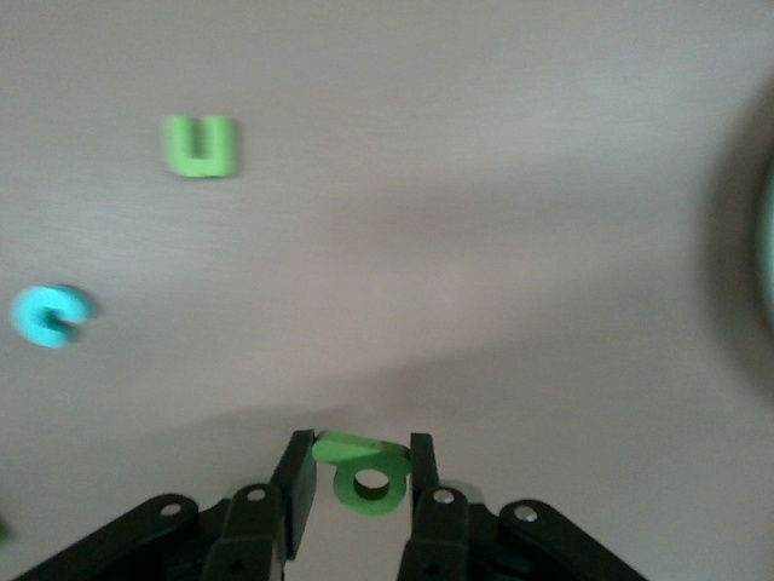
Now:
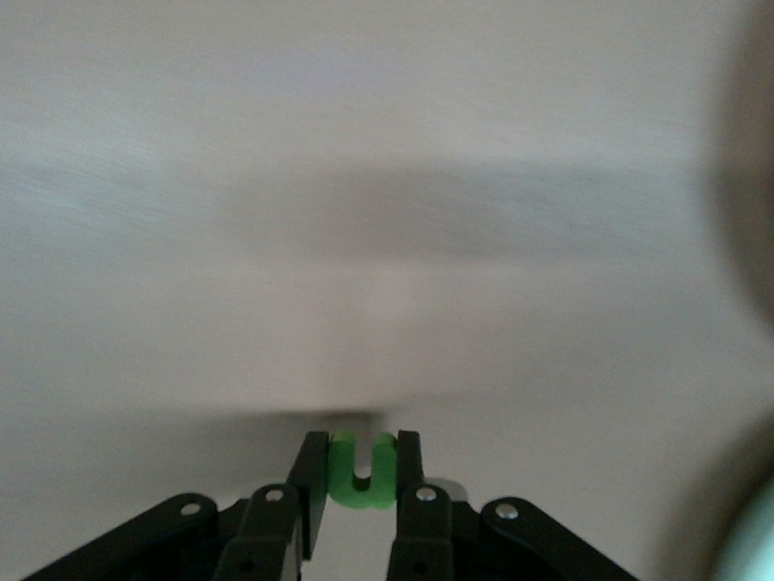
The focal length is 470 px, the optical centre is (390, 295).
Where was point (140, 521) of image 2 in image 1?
on the gripper
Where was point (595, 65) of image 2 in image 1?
out of view
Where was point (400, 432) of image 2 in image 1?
on the gripper
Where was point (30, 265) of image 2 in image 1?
[89, 43]
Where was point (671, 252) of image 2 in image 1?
out of view
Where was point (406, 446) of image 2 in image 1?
on the gripper
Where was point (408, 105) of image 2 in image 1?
out of view
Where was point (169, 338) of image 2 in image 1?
[210, 83]
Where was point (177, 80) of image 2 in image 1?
out of view
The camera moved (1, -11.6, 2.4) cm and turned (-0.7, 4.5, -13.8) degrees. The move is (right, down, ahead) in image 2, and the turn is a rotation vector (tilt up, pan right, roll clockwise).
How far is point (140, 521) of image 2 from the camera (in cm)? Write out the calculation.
Match in image 1: it moves with the camera, so can't triangulate
Depth: about 10.4 cm
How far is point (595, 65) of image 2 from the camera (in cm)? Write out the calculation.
Match in image 1: out of view, so can't triangulate
Depth: about 15.1 cm
